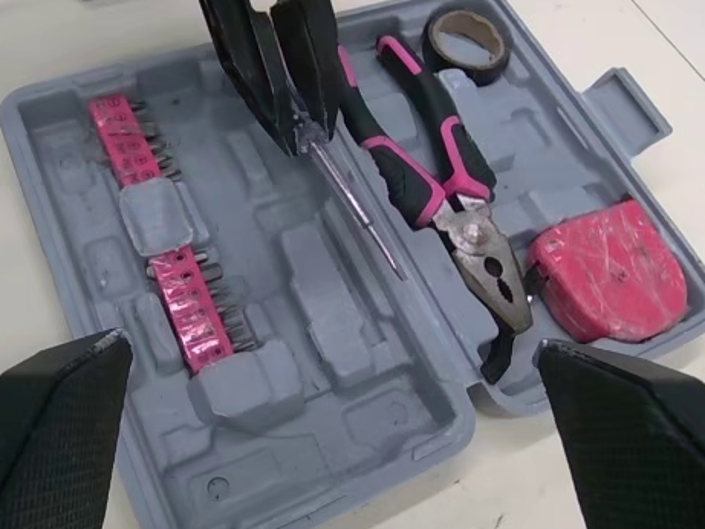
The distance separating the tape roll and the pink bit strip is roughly 0.197 m.
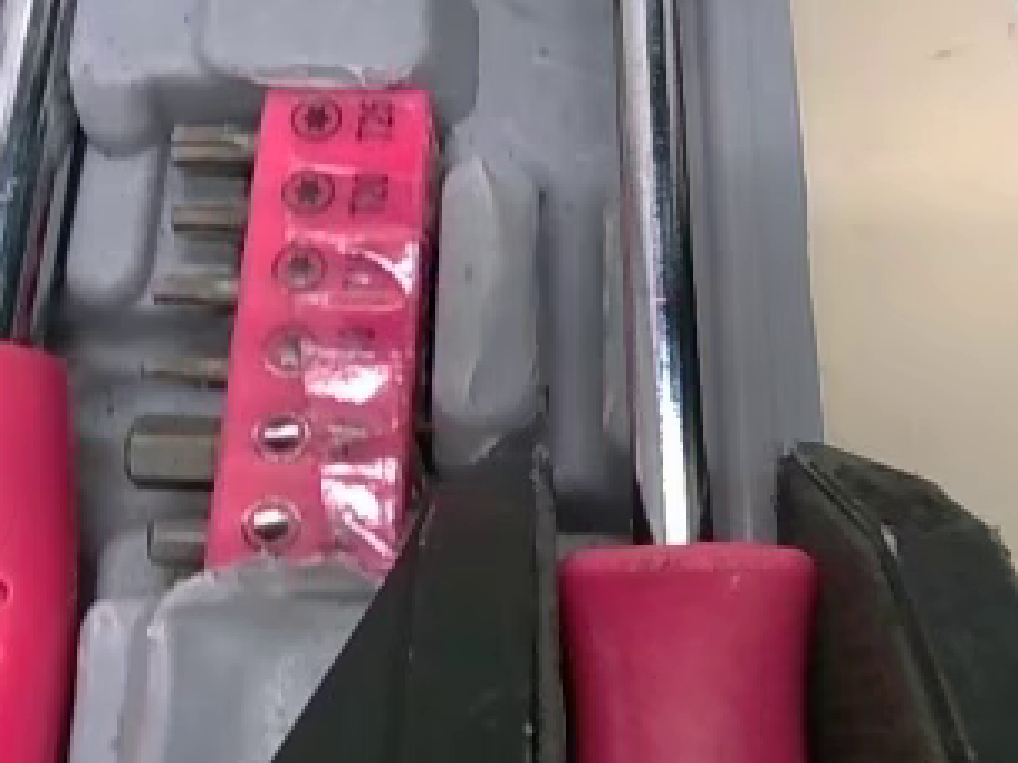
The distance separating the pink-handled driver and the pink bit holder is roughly 0.033 m.
